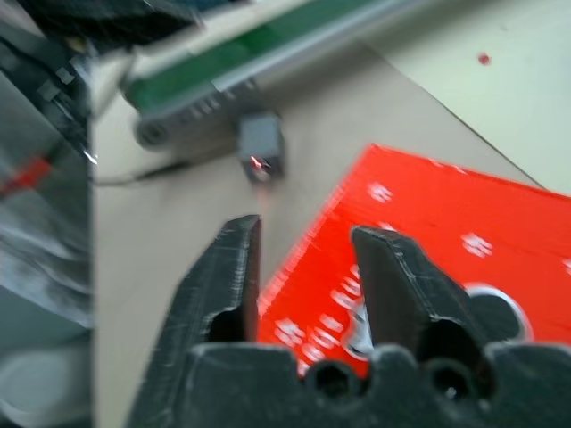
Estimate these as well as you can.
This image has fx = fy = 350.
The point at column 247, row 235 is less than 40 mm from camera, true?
No.
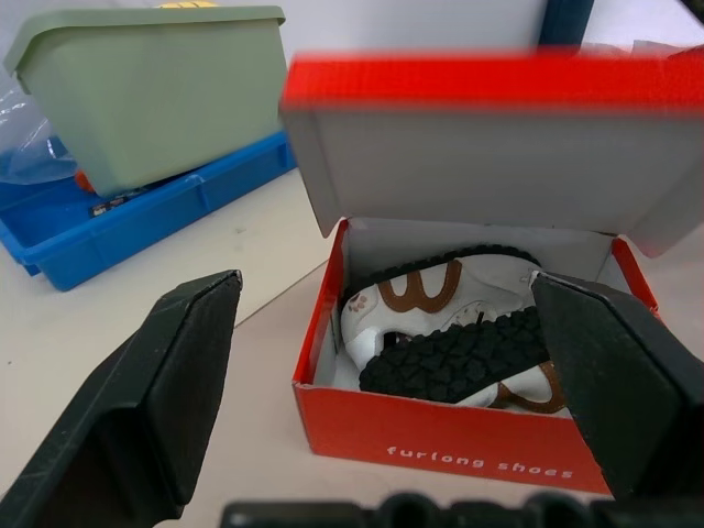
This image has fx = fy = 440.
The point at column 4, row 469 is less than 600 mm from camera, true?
Yes.
